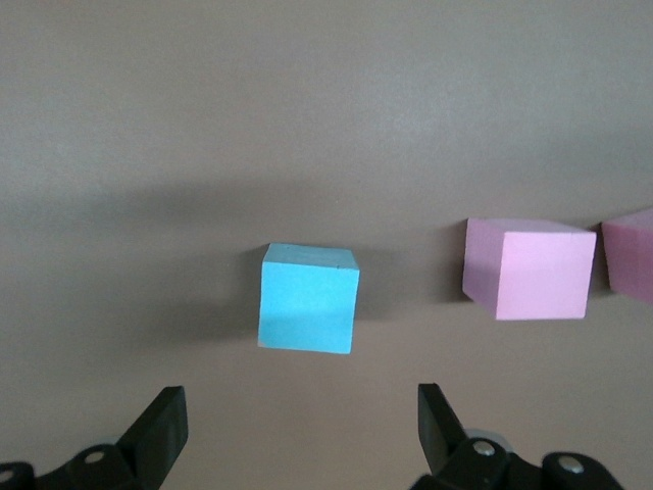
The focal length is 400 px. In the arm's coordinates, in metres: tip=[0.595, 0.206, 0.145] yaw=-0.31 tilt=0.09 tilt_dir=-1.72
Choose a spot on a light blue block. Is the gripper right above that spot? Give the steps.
Light blue block: pixel (309, 283)
Going straight down, the gripper lands at: (308, 312)
Error right in the image ≈ 0.001 m
Error up in the image ≈ 0.018 m
Image right, in the arm's axes = (cos(yaw), sin(yaw)) = (cos(-0.31), sin(-0.31)) = (0.952, -0.305)
Image up, in the arm's axes = (-sin(yaw), cos(yaw)) = (0.305, 0.952)
Move = error right × image right + error up × image up = 0.001 × (0.952, -0.305) + 0.018 × (0.305, 0.952) = (0.006, 0.017) m
Target = tip + move = (0.595, 0.206) + (0.006, 0.017) = (0.601, 0.223) m
Distance to move = √(0.006² + 0.017²) = 0.018 m
Lined up (within 0.02 m)? 0.018 < 0.02, so yes
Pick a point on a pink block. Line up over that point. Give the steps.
Pink block: pixel (526, 265)
Going straight down, the gripper lands at: (308, 312)
Error right in the image ≈ 0.141 m
Error up in the image ≈ 0.026 m
Image right, in the arm's axes = (cos(yaw), sin(yaw)) = (cos(-0.31), sin(-0.31)) = (0.952, -0.305)
Image up, in the arm's axes = (-sin(yaw), cos(yaw)) = (0.305, 0.952)
Move = error right × image right + error up × image up = 0.141 × (0.952, -0.305) + 0.026 × (0.305, 0.952) = (0.142, -0.018) m
Target = tip + move = (0.595, 0.206) + (0.142, -0.018) = (0.737, 0.188) m
Distance to move = √(0.142² + (-0.018)²) = 0.143 m
Lined up to begin with (within 0.02 m)? 0.143 ≥ 0.02, so no
